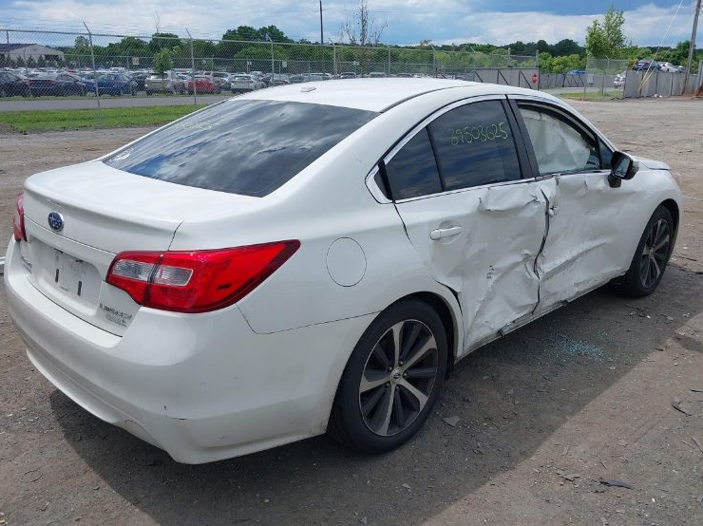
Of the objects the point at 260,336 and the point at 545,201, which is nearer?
the point at 260,336

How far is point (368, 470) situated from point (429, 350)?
66 cm

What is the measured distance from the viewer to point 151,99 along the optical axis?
21.9 m

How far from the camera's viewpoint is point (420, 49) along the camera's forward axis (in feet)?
84.8

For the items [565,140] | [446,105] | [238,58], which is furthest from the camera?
[238,58]

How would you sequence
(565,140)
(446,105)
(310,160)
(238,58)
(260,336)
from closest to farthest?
(260,336) < (310,160) < (446,105) < (565,140) < (238,58)

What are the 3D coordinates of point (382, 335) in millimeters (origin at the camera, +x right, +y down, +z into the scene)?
(140, 328, 2938)

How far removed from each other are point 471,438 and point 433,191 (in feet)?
4.19

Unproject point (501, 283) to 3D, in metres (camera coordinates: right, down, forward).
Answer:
(0.85, 0.12, 3.68)

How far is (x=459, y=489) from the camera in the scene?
2.93 m

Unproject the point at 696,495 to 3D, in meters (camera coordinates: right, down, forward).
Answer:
(1.55, 1.05, 2.93)

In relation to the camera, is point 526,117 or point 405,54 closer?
point 526,117

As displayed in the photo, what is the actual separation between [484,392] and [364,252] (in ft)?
4.80

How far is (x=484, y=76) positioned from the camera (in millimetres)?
29190

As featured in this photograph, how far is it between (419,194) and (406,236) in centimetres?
30

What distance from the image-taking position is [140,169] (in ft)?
10.8

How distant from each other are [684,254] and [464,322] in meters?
4.18

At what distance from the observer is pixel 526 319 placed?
402cm

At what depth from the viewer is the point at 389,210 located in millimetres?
3008

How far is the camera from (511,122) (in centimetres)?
390

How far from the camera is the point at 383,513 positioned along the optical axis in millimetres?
2771

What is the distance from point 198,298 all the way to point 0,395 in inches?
76.8
